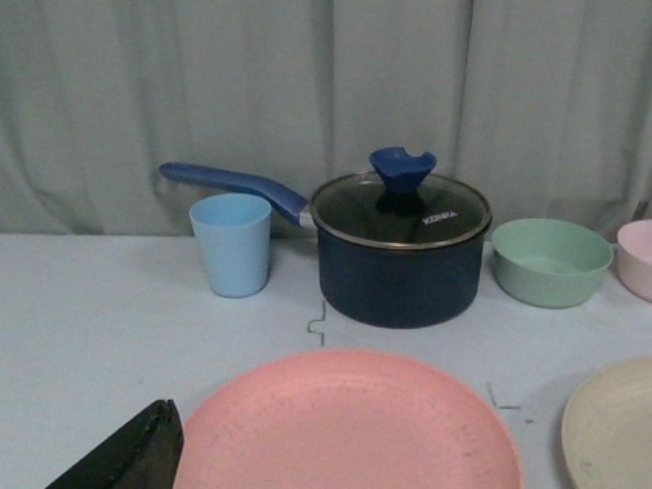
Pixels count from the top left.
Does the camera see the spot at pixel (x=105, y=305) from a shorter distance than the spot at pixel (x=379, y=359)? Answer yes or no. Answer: No
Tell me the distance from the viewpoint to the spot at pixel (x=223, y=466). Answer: About 418 millimetres
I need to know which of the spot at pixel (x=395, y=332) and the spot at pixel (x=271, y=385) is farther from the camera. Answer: The spot at pixel (x=395, y=332)
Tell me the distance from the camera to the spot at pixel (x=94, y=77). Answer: About 605 millimetres
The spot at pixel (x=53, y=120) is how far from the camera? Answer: About 646 millimetres
